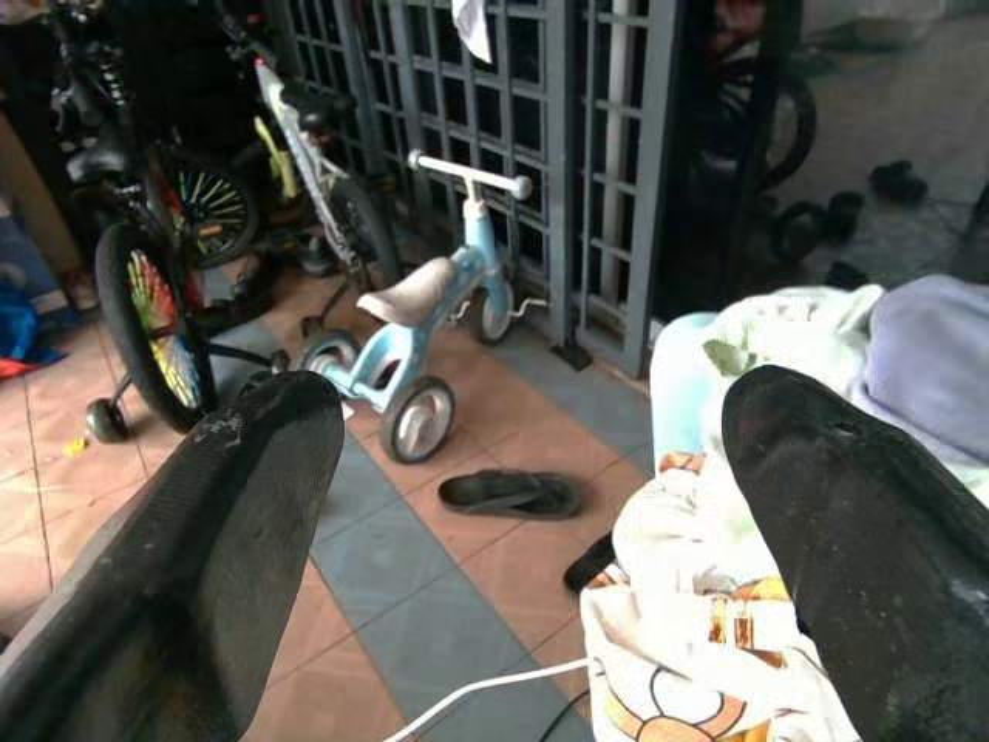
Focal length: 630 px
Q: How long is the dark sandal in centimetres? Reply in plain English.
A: Measured along its longest side, the dark sandal is about 25.4 centimeters.
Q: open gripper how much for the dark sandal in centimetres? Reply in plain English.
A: A grasp on the dark sandal requires a jaw opening of about 7.9 centimeters.
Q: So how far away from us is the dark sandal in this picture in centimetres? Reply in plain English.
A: In camera coordinates, the dark sandal has a depth of 109.7 centimeters.
